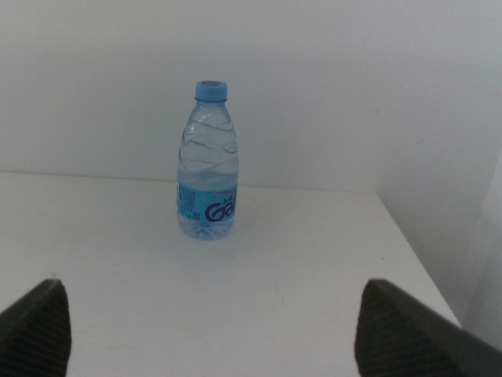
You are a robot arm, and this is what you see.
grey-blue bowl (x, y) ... can't see any grey-blue bowl
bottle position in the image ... x=210, y=162
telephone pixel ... not in this picture
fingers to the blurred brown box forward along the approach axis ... not in frame
